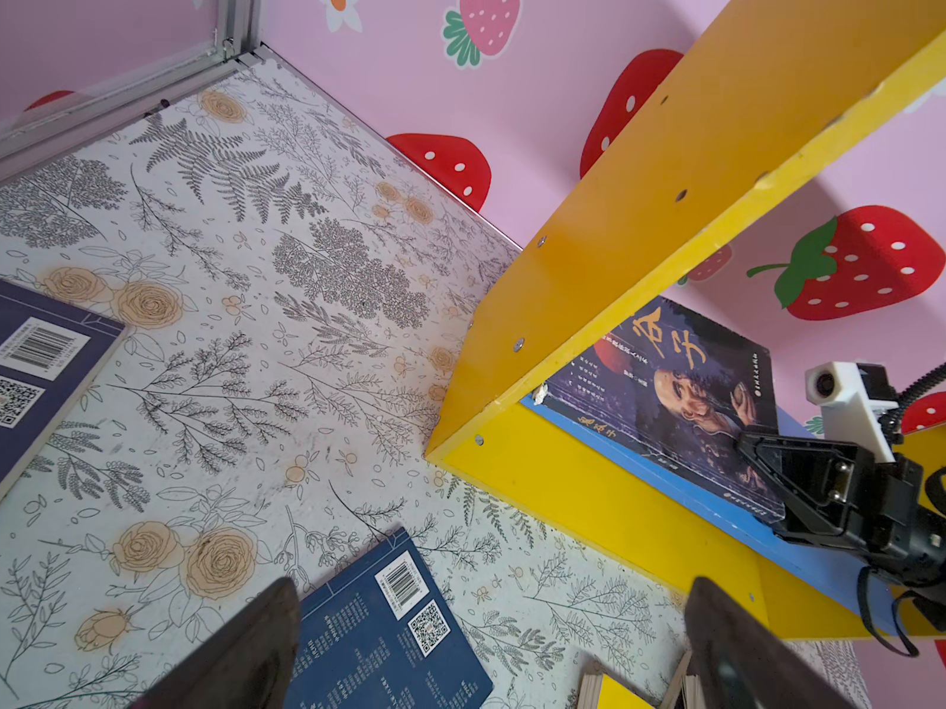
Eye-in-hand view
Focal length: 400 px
<question>With x increasing toward the image's left edge, which of the navy book seen at column 387, row 653 or the dark book seen at column 28, row 348 has the larger x? Answer in JSON.</question>
<answer>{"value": "the dark book"}</answer>
<question>On a slide of this picture viewed from its reverse side, which way from the dark book seen at column 28, row 348 is the navy book seen at column 387, row 653, left or right? Answer in JSON.</question>
<answer>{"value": "left"}</answer>
